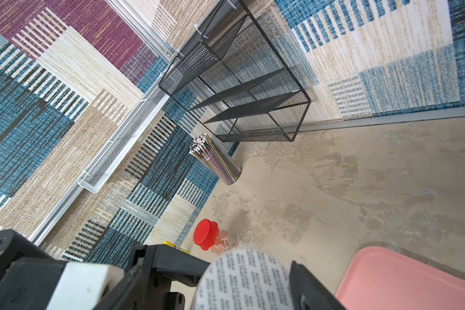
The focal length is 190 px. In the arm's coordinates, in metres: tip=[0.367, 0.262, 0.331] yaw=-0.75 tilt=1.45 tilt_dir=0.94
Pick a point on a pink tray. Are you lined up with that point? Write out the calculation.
Pink tray: pixel (410, 302)
Where the gripper would land if lowered vertically: (219, 278)
Offset right in the image ≈ 0.060 m
Offset up in the image ≈ 0.064 m, ignoring height (the point only appears below the landing spot because of the viewpoint)
Image right, in the arm's axes = (cos(yaw), sin(yaw)) = (cos(-0.75), sin(-0.75)) = (0.732, -0.682)
Image up, in the arm's axes = (-sin(yaw), cos(yaw)) = (0.682, 0.732)
Move = offset right * image right + offset up * image up = 0.060 * (0.732, -0.682) + 0.064 * (0.682, 0.732) = (0.088, 0.006) m
Target = tip + move = (0.367, 0.262) + (0.088, 0.006) = (0.455, 0.268) m
Distance to move = sqrt(0.088^2 + 0.006^2) = 0.088 m
Lined up (within 0.02 m)? 0.088 >= 0.02, so no
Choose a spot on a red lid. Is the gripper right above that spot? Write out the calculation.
Red lid: pixel (207, 230)
Where the gripper would land if lowered vertically: (219, 278)
Offset right in the image ≈ -0.231 m
Offset up in the image ≈ 0.257 m
Image right, in the arm's axes = (cos(yaw), sin(yaw)) = (cos(-0.75), sin(-0.75)) = (0.732, -0.682)
Image up, in the arm's axes = (-sin(yaw), cos(yaw)) = (0.682, 0.732)
Move = offset right * image right + offset up * image up = -0.231 * (0.732, -0.682) + 0.257 * (0.682, 0.732) = (0.006, 0.346) m
Target = tip + move = (0.367, 0.262) + (0.006, 0.346) = (0.373, 0.608) m
Distance to move = sqrt(0.006^2 + 0.346^2) = 0.346 m
Lined up (within 0.02 m)? 0.346 >= 0.02, so no
